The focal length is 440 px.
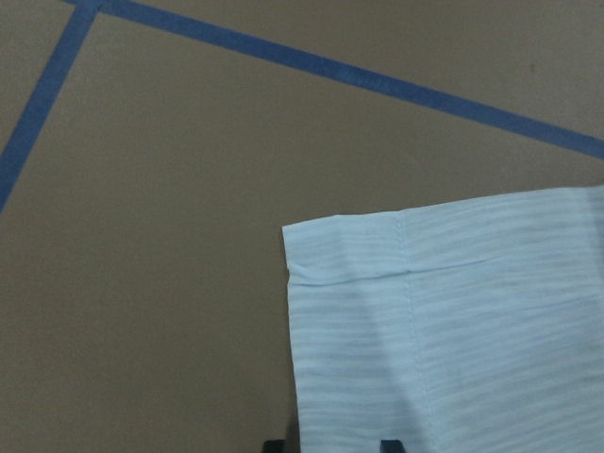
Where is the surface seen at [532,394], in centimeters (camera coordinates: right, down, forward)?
(8.8, 6.3, 16.8)

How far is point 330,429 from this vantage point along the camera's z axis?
0.158m

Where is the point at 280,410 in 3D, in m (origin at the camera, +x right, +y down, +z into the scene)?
(-0.008, 0.066, 0.160)

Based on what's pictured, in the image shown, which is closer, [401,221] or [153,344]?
[153,344]

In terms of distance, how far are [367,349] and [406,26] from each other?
14.9 centimetres

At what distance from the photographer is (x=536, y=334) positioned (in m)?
0.174

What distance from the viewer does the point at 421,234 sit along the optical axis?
0.181 m

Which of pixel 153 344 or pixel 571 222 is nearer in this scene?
pixel 153 344

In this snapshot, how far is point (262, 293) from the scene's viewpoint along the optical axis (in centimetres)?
17.0

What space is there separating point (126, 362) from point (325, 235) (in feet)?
0.288

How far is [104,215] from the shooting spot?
0.171 metres

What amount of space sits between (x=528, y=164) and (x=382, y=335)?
0.102 meters

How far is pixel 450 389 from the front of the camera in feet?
0.542

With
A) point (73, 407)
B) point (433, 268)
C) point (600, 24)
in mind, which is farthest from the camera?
point (600, 24)

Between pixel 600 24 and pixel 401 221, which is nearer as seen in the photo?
pixel 401 221

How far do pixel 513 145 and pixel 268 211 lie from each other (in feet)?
0.375

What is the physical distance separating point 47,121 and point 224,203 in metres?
0.080

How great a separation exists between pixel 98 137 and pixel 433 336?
0.156 m

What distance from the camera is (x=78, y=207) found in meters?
0.171

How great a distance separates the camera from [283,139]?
18.7 centimetres

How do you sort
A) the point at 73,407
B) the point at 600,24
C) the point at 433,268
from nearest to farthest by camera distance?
the point at 73,407 → the point at 433,268 → the point at 600,24

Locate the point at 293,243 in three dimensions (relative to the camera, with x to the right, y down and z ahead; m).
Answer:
(-0.004, 0.006, 0.175)

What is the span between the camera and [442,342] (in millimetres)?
170
